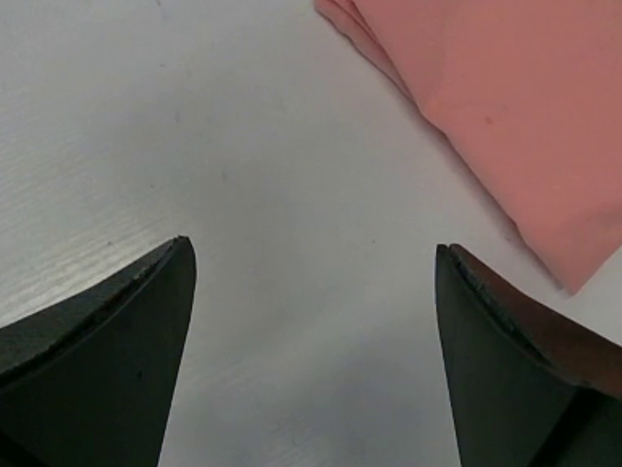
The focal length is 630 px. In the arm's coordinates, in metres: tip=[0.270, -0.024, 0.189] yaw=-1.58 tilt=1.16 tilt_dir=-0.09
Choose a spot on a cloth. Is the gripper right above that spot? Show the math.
Cloth: at (577, 5)
Spot straight below the gripper: (257, 309)
Gap right in the image ≈ 0.175 m
Gap up in the image ≈ 0.178 m
Image right, in the arm's axes = (cos(yaw), sin(yaw)) = (cos(-1.58), sin(-1.58)) = (-0.009, -1.000)
Image up, in the arm's axes = (-sin(yaw), cos(yaw)) = (1.000, -0.009)
Move = gap right * image right + gap up * image up = 0.175 * (-0.009, -1.000) + 0.178 * (1.000, -0.009) = (0.176, -0.177) m
Target = tip + move = (0.270, -0.024) + (0.176, -0.177) = (0.446, -0.201) m
Distance to move = sqrt(0.176^2 + (-0.177)^2) = 0.250 m
Lined up (within 0.02 m)? 0.250 >= 0.02, so no
